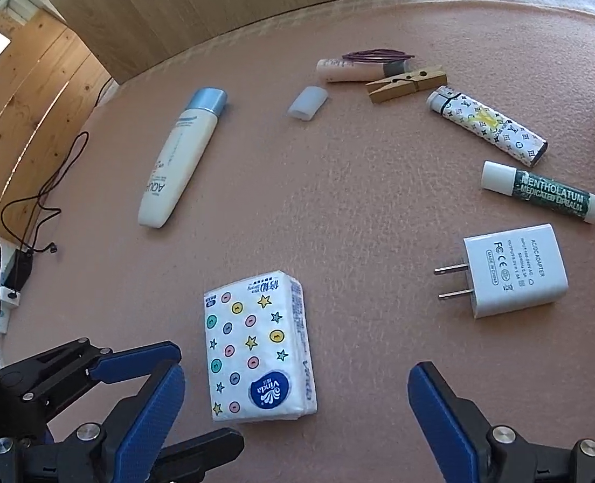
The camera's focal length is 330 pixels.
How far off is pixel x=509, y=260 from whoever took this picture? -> It's 12.5 centimetres away.
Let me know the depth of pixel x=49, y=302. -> Looks like 34.9 centimetres.
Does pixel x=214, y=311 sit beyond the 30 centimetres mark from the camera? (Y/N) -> N
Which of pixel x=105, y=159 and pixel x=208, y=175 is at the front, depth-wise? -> That's pixel x=208, y=175.
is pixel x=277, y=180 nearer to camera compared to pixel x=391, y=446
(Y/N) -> N
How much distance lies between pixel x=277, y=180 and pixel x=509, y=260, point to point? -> It comes to 16.1 centimetres.
